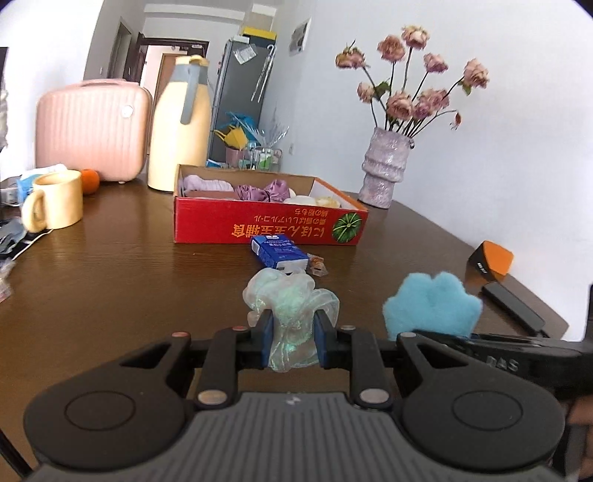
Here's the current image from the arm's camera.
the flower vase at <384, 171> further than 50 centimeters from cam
yes
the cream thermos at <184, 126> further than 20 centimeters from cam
yes
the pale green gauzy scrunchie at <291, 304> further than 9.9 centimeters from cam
yes
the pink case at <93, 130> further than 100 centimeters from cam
no
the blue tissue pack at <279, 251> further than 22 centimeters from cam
yes
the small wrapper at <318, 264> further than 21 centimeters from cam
yes
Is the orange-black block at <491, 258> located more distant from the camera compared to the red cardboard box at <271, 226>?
yes
